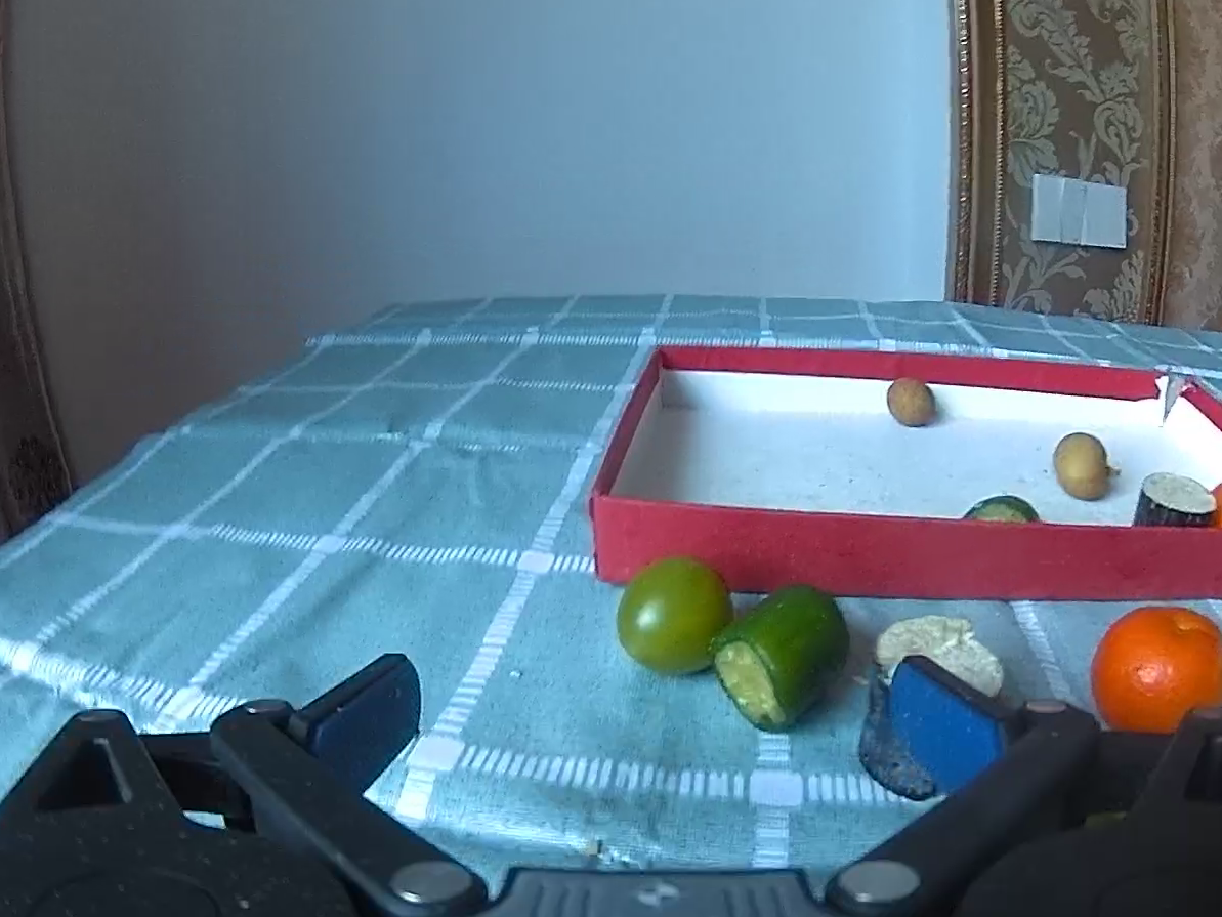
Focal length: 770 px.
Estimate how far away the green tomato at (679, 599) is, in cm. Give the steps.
Real span ≈ 3.4 cm
Endpoints: (645, 667), (700, 561)
Apparent span = sqrt((700 - 645)^2 + (667 - 561)^2) = 119 px
Depth = focal length * real span / apparent span = 770 * 3.4 / 119 = 22.0 cm
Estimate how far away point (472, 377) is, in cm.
49.2
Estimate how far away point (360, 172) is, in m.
0.809
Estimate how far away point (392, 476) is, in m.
0.352
